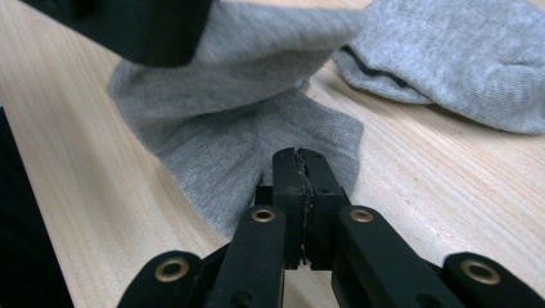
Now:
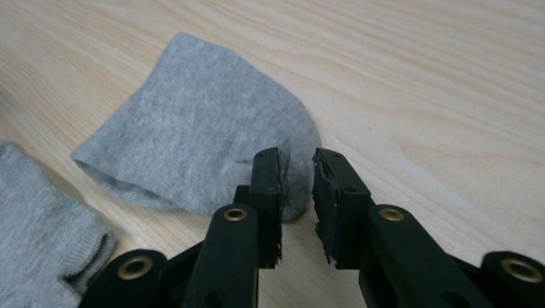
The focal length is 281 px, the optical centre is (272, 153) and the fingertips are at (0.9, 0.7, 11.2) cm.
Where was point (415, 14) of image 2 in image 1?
out of view
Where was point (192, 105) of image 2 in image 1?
[446, 13]
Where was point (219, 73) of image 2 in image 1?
out of view
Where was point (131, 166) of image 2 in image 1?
[382, 57]
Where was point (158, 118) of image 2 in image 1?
[403, 22]
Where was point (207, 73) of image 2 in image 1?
out of view
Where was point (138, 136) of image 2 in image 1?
[386, 33]
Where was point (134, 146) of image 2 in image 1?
[382, 41]
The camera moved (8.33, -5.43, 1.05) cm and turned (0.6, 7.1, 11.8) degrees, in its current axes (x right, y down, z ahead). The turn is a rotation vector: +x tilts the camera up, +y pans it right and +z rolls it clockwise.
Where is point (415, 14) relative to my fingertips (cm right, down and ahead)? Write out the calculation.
Match in image 1: out of view, so can't triangulate
Depth by eye ≈ 16.7 cm
Right of the camera ≈ 8.7 cm
Down from the camera ≈ -8.4 cm
Offset = (right, down, depth) − fingertips = (8.7, -8.4, 16.7) − (0.9, 0.7, 11.2) = (7.8, -9.1, 5.5) cm
Between the fingers? no
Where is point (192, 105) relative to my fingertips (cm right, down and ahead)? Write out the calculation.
Match in image 1: (446, 13)
Lens distortion: small
Corrected for the turn = (446, 13) rotated by (-0.6, -7.1, -11.8) degrees = (371, -2)
Disparity in x = 371 − 192 = 179 px
Pixels from centre = 371 − 272 = 99 px
Depth = (focal length × move right − pixels from centre × move ahead) / disparity = (281 × 8.33 − 99 × 1.05) / 179 = (2340.73 − 103.95) / 179 = 2236.78 / 179 = 12.5 cm
Right of the camera = (x − centre x) × depth / focal length = (192 − 272) × 12.5 / 281 = -3.6 cm
Down from the camera = (y − centre y) × depth / focal length = (105 − 153) × 12.5 / 281 = -2.1 cm
Offset = (right, down, depth) − fingertips = (-3.6, -2.1, 12.5) − (0.9, 0.7, 11.2) = (-4.5, -2.8, 1.3) cm
Between the fingers? no
